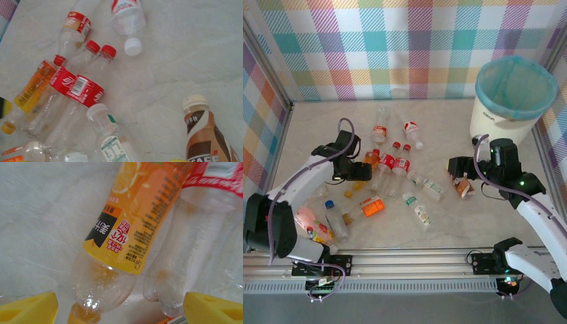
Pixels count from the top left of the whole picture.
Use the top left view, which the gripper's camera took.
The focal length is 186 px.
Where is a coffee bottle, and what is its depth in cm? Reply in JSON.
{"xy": [207, 137], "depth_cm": 22.3}
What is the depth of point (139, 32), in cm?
36.1
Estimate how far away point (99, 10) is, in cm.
47.8
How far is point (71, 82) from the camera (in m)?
0.374
